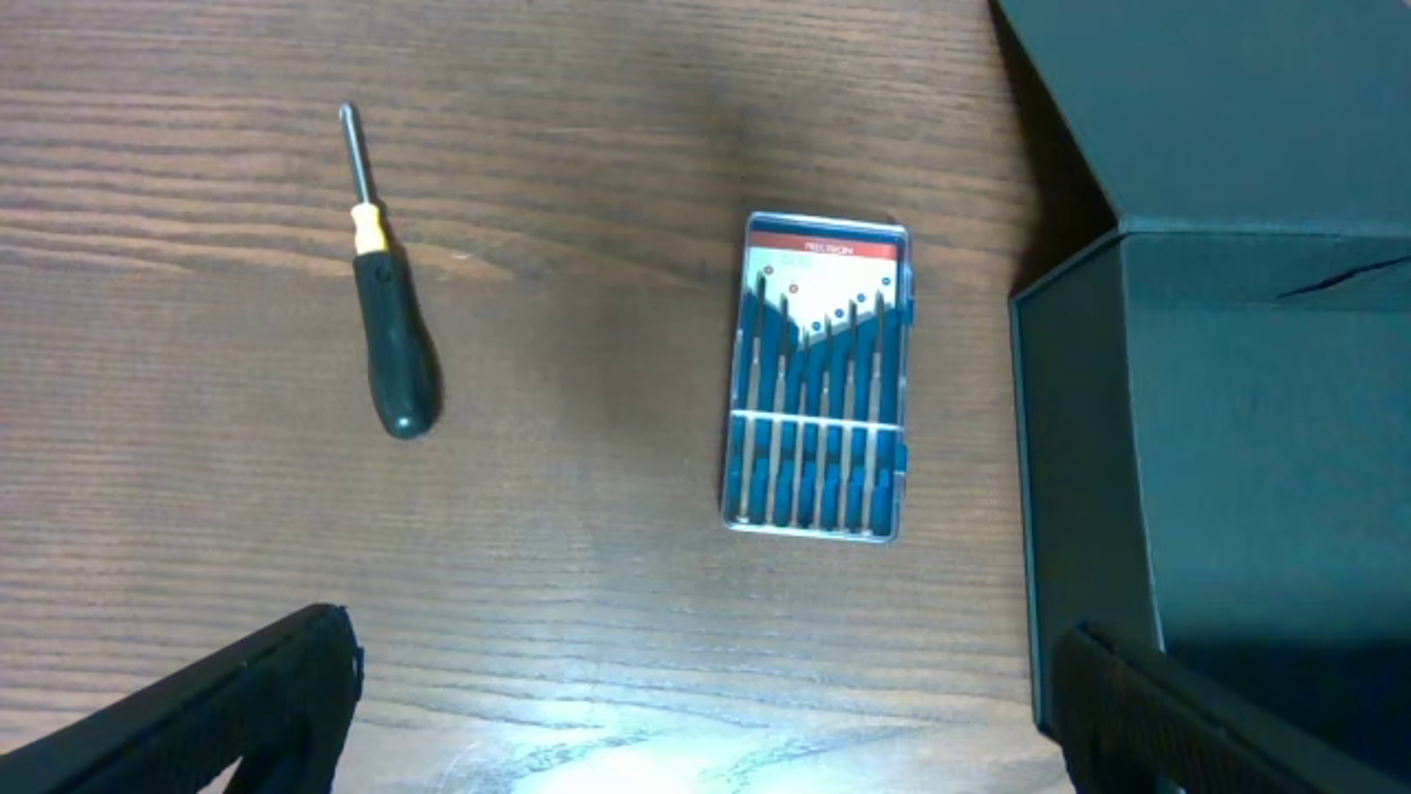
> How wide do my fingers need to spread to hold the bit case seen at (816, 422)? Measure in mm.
71 mm
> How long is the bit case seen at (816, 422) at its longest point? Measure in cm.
13.4 cm
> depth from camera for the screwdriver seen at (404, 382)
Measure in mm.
276 mm
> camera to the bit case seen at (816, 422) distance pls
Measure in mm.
291 mm
